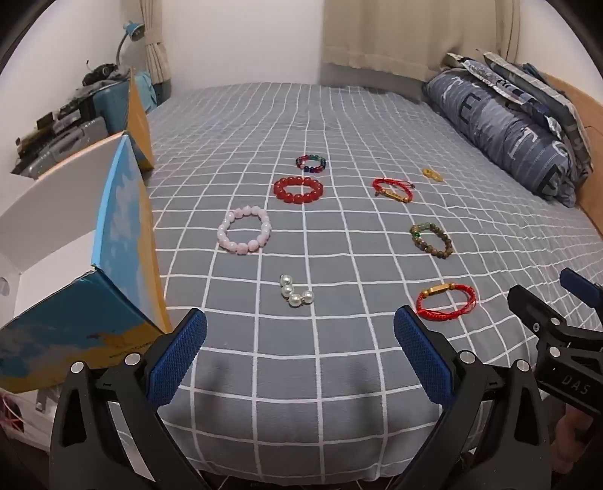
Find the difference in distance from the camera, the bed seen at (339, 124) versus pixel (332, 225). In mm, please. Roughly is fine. 375
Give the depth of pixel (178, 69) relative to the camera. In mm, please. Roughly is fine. 864
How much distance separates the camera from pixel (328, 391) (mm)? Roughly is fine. 149
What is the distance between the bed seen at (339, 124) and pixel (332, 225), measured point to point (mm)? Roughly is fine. 529
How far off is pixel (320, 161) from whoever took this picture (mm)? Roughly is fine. 427
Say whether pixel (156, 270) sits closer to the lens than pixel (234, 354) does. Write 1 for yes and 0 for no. 0
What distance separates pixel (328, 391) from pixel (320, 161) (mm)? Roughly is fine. 390
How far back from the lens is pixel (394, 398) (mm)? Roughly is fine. 140
